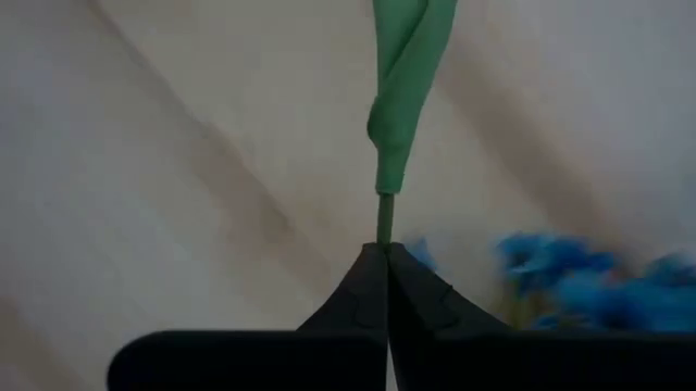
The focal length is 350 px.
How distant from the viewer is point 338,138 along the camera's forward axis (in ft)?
0.642

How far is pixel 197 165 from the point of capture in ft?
0.613

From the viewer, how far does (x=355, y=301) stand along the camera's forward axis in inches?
2.65

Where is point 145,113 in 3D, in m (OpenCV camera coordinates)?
(-0.108, -0.044, 0.184)

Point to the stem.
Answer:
(385, 217)

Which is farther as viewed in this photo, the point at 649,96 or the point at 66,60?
the point at 649,96

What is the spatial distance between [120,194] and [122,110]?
4.4 cm

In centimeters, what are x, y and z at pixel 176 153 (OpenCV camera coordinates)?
(-9.2, -2.3, 18.6)

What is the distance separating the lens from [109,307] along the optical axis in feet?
0.591

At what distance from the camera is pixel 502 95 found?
0.208m

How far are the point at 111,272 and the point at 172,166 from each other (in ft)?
0.205

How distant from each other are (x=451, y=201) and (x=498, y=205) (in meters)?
0.029

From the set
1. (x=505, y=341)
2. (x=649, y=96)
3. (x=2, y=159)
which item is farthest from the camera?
(x=649, y=96)

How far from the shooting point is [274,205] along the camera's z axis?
19.1cm

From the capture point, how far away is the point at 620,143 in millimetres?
216

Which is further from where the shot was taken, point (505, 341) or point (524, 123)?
point (524, 123)

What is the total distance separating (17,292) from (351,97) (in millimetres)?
198

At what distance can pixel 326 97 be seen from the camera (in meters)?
0.196
